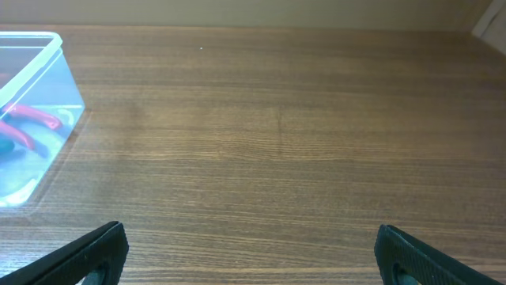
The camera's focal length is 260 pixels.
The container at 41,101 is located 309 mm from the end effector's fingertips.
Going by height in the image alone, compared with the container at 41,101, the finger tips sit lower.
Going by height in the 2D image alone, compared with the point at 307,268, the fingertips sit higher.
